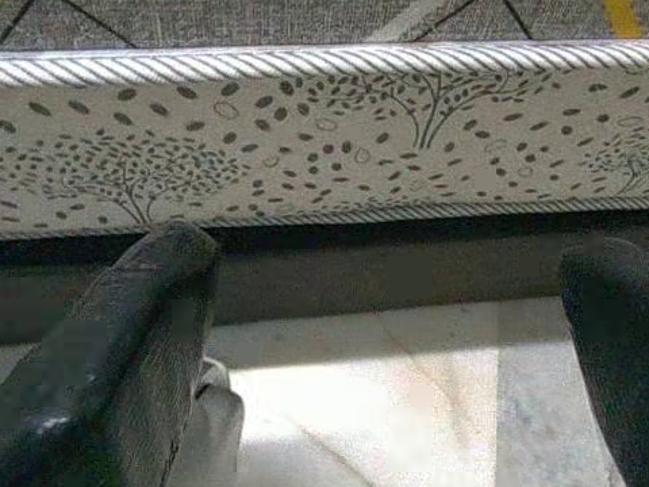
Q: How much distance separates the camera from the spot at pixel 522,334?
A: 54.6cm.
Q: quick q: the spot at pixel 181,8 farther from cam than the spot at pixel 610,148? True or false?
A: False.
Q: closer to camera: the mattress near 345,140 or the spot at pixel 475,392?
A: The mattress near 345,140.
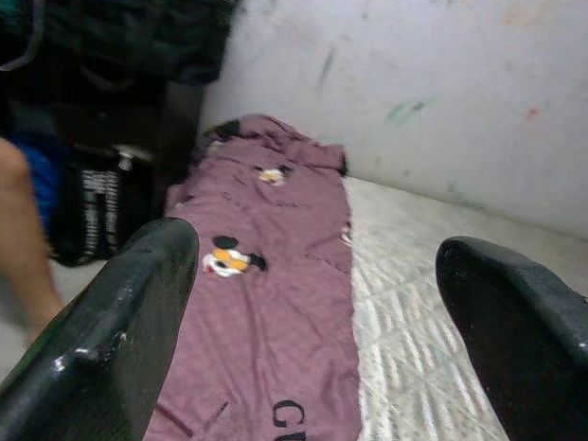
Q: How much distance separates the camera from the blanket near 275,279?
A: 72.7cm.
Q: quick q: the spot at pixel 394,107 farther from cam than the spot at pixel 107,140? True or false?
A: True.
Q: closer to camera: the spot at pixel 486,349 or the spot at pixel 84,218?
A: The spot at pixel 486,349.
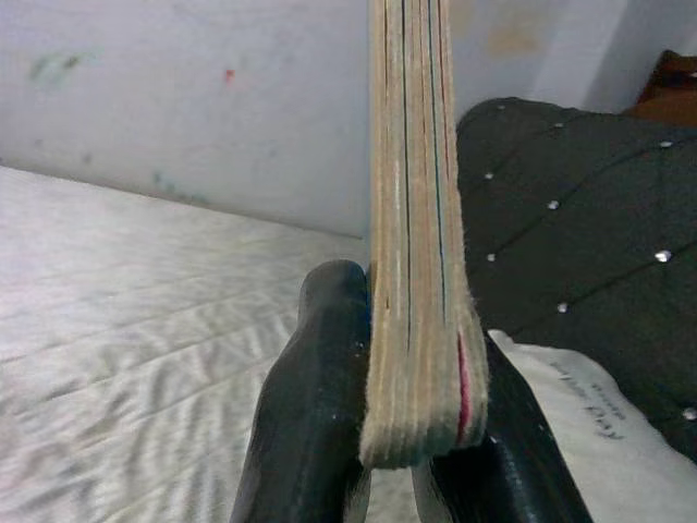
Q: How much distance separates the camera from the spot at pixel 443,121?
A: 7.8cm.
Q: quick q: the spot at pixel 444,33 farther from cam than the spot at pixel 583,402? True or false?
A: False.
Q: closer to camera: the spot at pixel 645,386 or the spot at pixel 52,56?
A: The spot at pixel 645,386.
